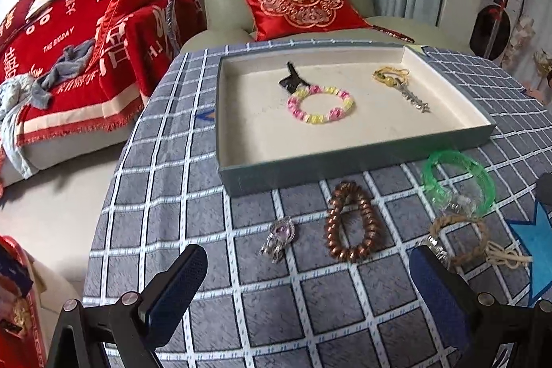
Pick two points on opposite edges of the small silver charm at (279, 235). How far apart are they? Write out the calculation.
Real size: about 3.2 cm
Opposite edges: (269, 256), (290, 217)
Size in the image = sqrt((290 - 269)^2 + (256 - 217)^2) = 44 px
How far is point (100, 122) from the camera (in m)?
0.649
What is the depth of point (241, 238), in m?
0.167
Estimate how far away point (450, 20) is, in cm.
84.9
